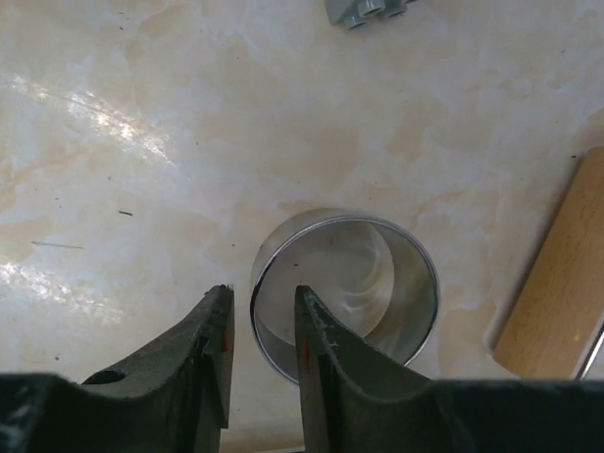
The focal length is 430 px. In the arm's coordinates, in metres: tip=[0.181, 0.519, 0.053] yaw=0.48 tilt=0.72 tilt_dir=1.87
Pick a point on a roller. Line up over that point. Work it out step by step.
Roller: at (586, 275)
Where the gripper would land: (257, 284)
Error right in the image ≈ 0.139 m
Error up in the image ≈ 0.002 m
Image right, in the arm's axes = (cos(yaw), sin(yaw)) = (cos(0.48), sin(0.48)) = (0.887, 0.462)
Image up, in the arm's axes = (-sin(yaw), cos(yaw)) = (-0.462, 0.887)
Move = error right × image right + error up × image up = 0.139 × (0.887, 0.462) + 0.002 × (-0.462, 0.887) = (0.122, 0.066) m
New position = tip + move = (0.181, 0.519) + (0.122, 0.066) = (0.303, 0.585) m
Distance to move = √(0.122² + 0.066²) = 0.139 m
Lined up before moving (within 0.02 m)? 0.139 ≥ 0.02, so no
